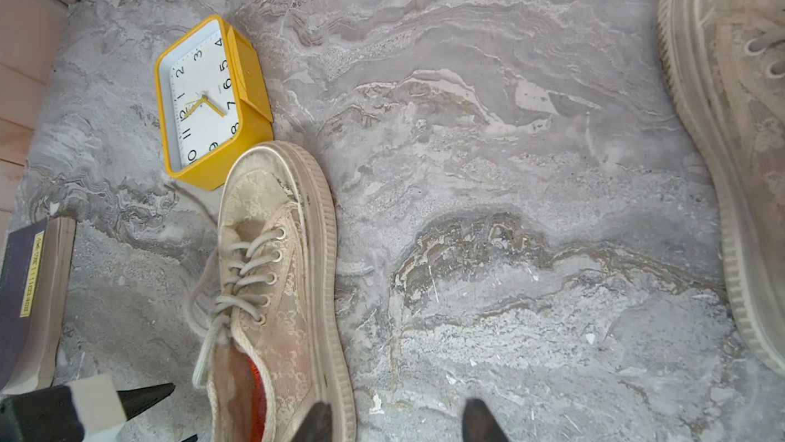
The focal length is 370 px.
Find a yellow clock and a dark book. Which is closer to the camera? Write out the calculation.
Yellow clock: pixel (217, 117), depth ≈ 36.1 cm
Dark book: pixel (32, 286), depth ≈ 43.2 cm
Compare the depths: 36.1 < 43.2
Answer: yellow clock
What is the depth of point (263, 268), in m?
0.272
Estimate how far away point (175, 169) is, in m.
0.360
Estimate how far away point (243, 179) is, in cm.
30.8
